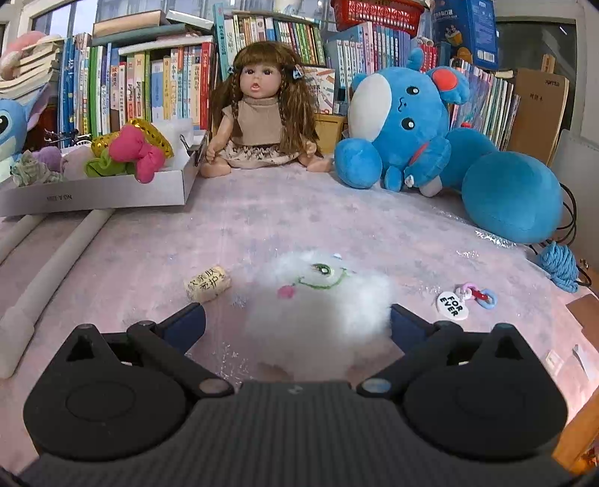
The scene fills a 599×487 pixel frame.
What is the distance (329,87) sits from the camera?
49.5 cm

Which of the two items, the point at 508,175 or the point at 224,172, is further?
the point at 224,172

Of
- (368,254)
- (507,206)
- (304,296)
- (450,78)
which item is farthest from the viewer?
(450,78)

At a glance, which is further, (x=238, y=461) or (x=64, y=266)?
(x=64, y=266)

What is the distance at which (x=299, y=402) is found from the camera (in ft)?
0.165

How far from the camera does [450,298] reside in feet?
0.613

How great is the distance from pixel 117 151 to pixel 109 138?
0.096m

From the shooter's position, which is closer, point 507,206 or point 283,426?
point 283,426

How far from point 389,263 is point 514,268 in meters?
0.160

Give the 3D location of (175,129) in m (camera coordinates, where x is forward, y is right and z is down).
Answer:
(0.356, -0.175, -0.158)

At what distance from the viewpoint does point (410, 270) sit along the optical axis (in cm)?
22.5

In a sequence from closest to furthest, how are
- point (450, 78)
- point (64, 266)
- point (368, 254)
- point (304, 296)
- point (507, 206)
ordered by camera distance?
point (304, 296), point (64, 266), point (368, 254), point (507, 206), point (450, 78)

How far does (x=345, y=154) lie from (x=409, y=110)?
4.92 inches

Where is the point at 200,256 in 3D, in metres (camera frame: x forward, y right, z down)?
(0.216, -0.078, 0.014)

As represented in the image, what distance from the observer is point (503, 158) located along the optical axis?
0.279 metres

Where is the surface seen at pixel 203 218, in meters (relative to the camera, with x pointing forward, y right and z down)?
(0.273, -0.095, -0.021)

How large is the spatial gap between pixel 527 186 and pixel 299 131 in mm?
351

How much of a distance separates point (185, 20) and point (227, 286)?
53.2cm

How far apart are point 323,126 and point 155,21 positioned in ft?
1.390

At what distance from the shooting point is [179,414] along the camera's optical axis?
0.044m

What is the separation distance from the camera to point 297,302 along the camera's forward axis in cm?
12.5

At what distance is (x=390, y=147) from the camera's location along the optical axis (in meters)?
0.393

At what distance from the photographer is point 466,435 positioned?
35 millimetres
